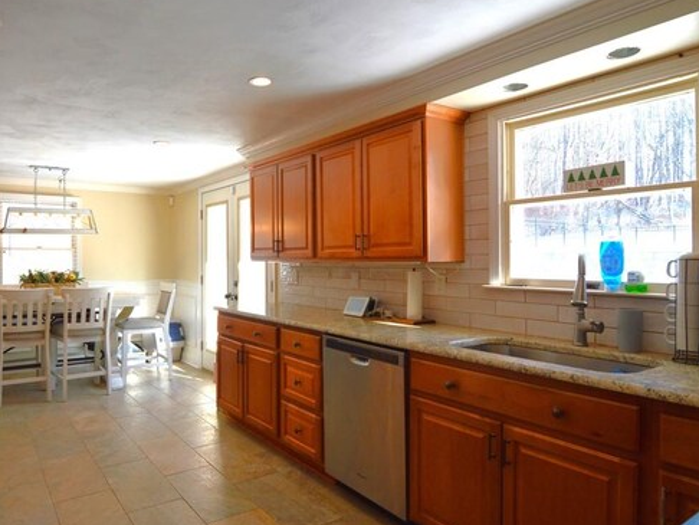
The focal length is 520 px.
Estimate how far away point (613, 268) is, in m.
2.307
